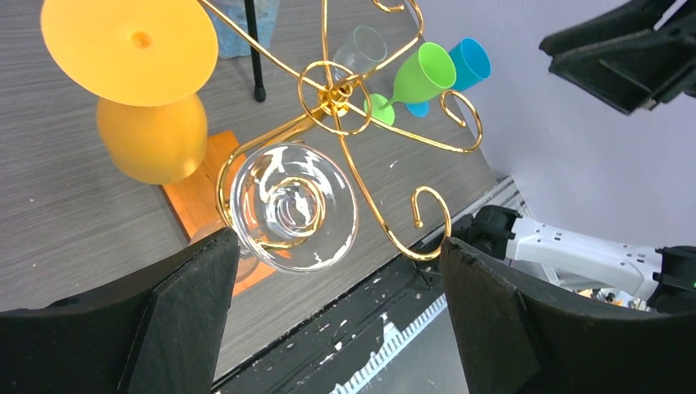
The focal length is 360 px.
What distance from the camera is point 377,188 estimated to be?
2.156 feet

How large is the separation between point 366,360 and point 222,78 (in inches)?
19.52

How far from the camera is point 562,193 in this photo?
807mm

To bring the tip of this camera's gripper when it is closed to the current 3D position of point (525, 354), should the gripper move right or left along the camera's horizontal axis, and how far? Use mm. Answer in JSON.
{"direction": "right", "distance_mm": 42}

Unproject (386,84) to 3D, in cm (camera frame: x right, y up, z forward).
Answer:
(8.0, 24.0, 74.6)

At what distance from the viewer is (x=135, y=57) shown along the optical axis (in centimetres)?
17.1

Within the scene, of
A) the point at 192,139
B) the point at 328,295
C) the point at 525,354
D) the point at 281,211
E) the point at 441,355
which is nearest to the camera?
the point at 525,354

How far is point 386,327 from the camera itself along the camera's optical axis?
58.5 cm

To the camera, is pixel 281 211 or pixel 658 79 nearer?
pixel 281 211

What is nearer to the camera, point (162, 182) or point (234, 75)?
point (162, 182)

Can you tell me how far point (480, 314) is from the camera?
4.01 inches

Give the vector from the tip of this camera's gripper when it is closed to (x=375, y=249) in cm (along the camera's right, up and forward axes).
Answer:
(5.1, -7.2, 46.7)

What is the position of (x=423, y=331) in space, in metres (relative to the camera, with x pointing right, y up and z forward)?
(0.133, -0.234, 0.621)

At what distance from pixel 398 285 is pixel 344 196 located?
1.561 feet

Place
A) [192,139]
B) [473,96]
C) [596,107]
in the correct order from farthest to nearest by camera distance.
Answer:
[473,96]
[596,107]
[192,139]

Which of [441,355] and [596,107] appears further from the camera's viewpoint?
[596,107]

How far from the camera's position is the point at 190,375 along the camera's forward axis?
10.3 cm

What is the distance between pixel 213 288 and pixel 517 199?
0.887 metres

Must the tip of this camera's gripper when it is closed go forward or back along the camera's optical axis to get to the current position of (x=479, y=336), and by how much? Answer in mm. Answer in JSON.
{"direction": "back", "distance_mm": 46}

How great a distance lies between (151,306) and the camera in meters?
0.082

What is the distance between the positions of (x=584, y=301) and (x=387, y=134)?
64.8 cm

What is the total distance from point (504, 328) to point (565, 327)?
26mm

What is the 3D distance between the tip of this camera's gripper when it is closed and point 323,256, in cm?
2.7

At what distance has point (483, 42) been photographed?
0.802 m

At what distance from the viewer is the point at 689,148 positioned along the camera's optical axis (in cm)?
61.8

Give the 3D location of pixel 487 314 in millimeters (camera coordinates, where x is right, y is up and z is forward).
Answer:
(38, -32, 97)
